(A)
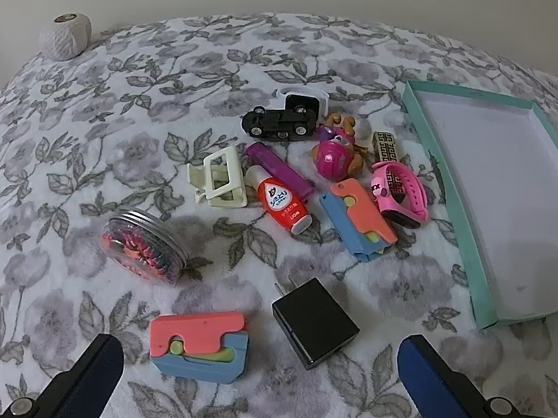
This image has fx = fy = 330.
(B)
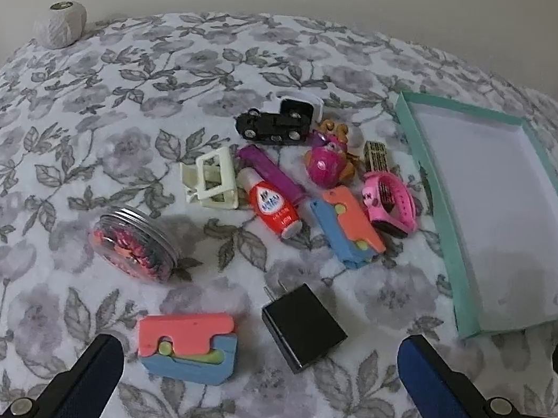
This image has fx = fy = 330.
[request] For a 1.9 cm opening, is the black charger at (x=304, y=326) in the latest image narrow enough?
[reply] No.
